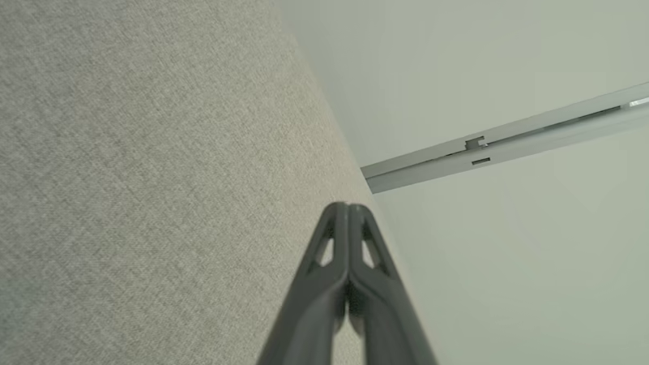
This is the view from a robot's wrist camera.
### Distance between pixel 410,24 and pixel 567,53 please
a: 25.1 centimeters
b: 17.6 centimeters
a

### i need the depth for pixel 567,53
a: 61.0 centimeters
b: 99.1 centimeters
a

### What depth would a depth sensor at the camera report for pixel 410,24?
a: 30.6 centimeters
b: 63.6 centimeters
b

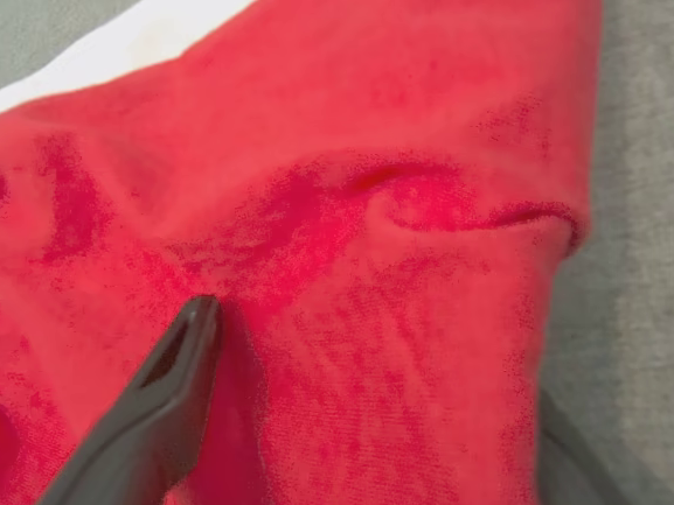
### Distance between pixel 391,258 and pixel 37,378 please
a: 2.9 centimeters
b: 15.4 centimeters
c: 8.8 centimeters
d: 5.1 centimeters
c

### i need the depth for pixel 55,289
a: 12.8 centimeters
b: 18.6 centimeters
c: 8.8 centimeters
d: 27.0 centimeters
a

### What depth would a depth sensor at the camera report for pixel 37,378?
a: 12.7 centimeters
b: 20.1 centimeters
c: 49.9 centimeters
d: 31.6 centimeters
a

